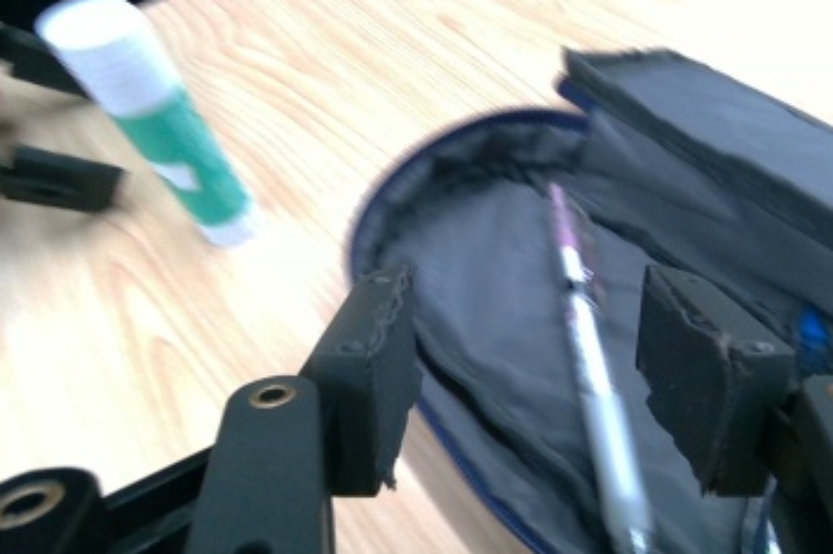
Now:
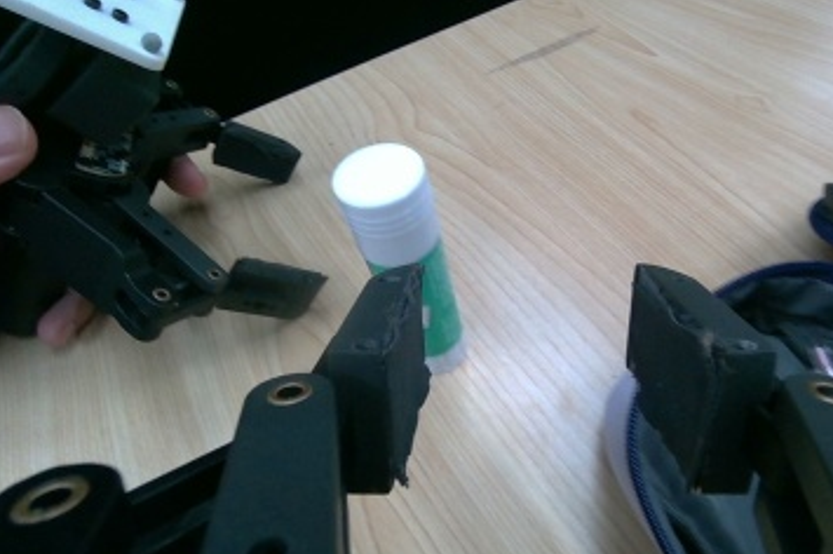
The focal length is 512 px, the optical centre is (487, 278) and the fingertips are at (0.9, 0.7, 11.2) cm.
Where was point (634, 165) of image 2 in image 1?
[436, 63]
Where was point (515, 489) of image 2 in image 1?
[294, 330]
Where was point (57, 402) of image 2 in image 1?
out of view
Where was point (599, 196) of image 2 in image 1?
[399, 89]
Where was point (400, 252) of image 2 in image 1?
[130, 100]
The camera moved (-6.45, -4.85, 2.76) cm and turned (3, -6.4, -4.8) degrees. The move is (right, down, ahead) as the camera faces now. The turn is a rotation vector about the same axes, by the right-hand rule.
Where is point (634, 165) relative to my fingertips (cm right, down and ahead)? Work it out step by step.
Match in image 1: (436, 63)
Lens distortion: small
Without the rotation = (436, 63) rotated by (-3, 6.4, 4.8) degrees = (510, 93)
Disparity in x = 510 - 634 = -124 px
Pixels from centre = 510 - 487 = 23 px
Depth = (focal length * move right - pixels from centre * move ahead) / disparity = (512 * (-6.45) - 23 * 2.76) / (-124) = (-3302.4 - 63.48) / (-124) = -3365.88 / (-124) = 27.1 cm
Right of the camera = (x - centre x) * depth / focal length = (634 - 487) * 27.1 / 512 = 7.8 cm
Down from the camera = (y - centre y) * depth / focal length = (165 - 278) * 27.1 / 512 = -6.0 cm
From the fingertips = (right, down, depth) - fingertips = (7.8, -6.0, 27.1) - (0.9, 0.7, 11.2) = (6.9, -6.7, 15.9) cm
Between the fingers? no
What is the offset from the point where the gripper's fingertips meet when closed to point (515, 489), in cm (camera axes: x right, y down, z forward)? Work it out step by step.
Match in image 1: (294, 330)
Lens distortion: small
Without the rotation = (294, 330) rotated by (-3, 6.4, 4.8) degrees = (351, 341)
Disparity in x = 351 - 515 = -164 px
Pixels from centre = 351 - 487 = -136 px
Depth = (focal length * move right - pixels from centre * move ahead) / disparity = (512 * (-6.45) - (-136) * 2.76) / (-164) = (-3302.4 - (-375.36)) / (-164) = -2927.04 / (-164) = 17.8 cm
Right of the camera = (x - centre x) * depth / focal length = (515 - 487) * 17.8 / 512 = 1.0 cm
Down from the camera = (y - centre y) * depth / focal length = (489 - 278) * 17.8 / 512 = 7.3 cm
From the fingertips = (right, down, depth) - fingertips = (1.0, 7.3, 17.8) - (0.9, 0.7, 11.2) = (0.1, 6.6, 6.6) cm
Between the fingers? no
